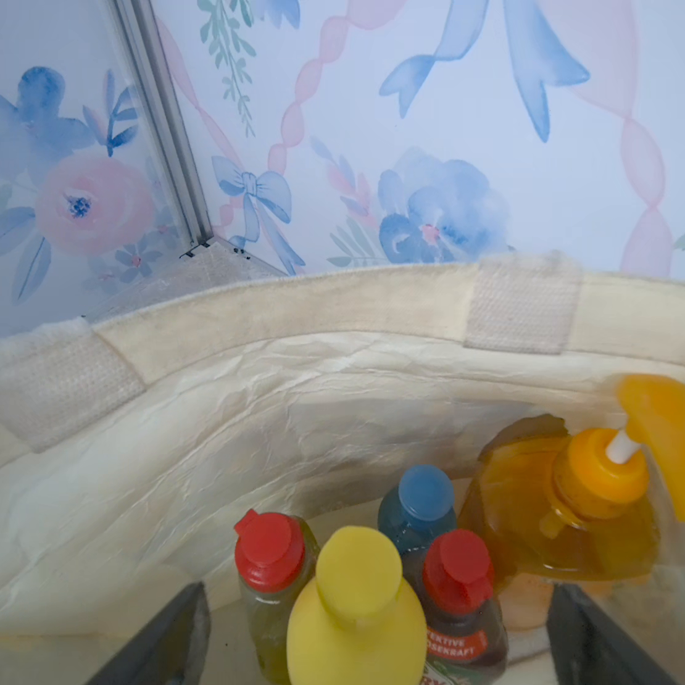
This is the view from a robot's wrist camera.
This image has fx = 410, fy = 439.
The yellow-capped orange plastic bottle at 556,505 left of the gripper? No.
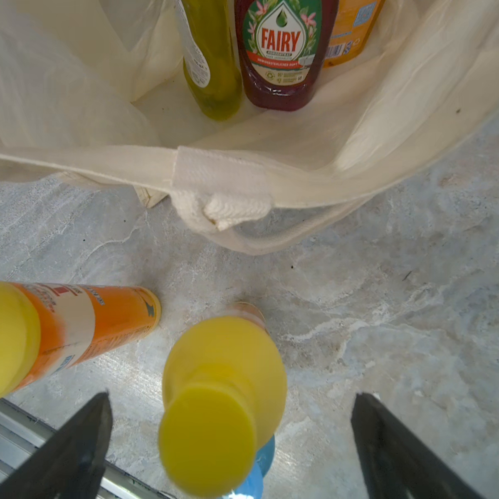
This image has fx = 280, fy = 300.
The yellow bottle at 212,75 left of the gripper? Yes.
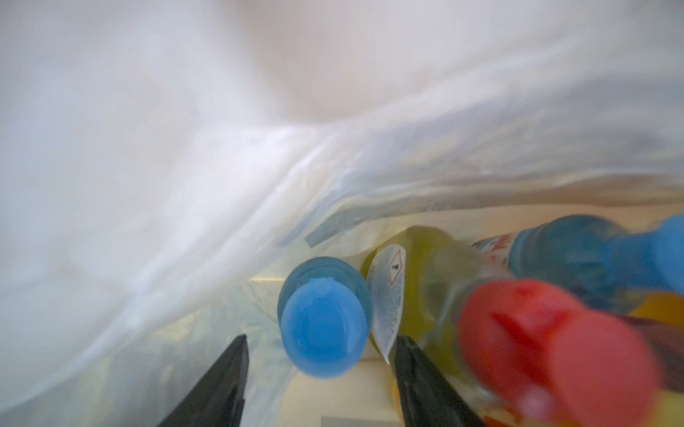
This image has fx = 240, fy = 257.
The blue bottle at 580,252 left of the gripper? No.
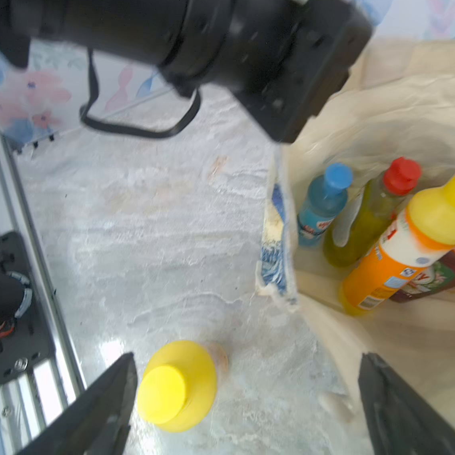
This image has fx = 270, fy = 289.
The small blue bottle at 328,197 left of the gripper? No.
